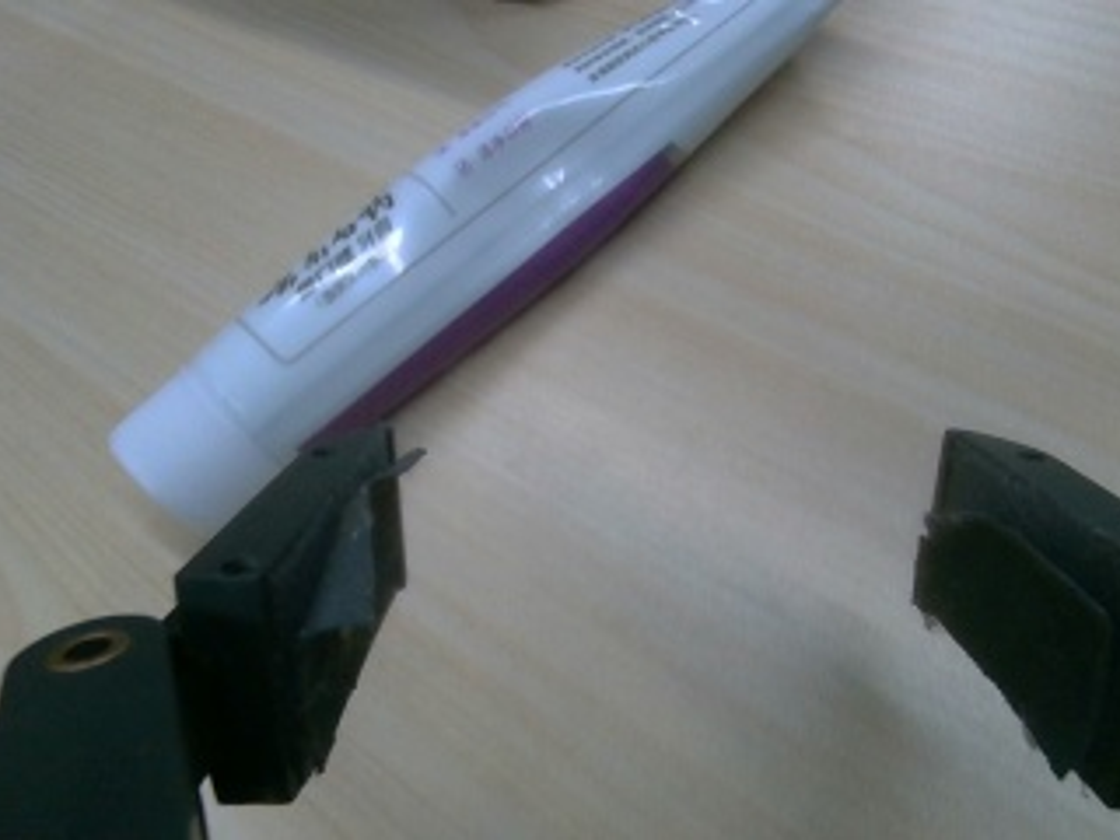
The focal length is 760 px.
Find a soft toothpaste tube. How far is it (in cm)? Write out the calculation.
Location: (477, 229)
Edge pixels: (422, 161), (530, 298)
Apparent span = √((530 - 422)² + (298 - 161)²) = 174 px
Physical span ≈ 3.5 cm
Depth = focal length · physical span / apparent span = 760 · 3.5 / 174 = 15.3 cm
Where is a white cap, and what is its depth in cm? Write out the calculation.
Location: (183, 449)
Edge pixels: (152, 494), (229, 417)
Apparent span = √((229 - 152)² + (494 - 417)²) = 109 px
Physical span ≈ 1.9 cm
Depth = focal length · physical span / apparent span = 760 · 1.9 / 109 = 13.2 cm
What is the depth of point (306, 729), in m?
0.068
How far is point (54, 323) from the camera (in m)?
0.187
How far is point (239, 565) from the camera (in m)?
0.066
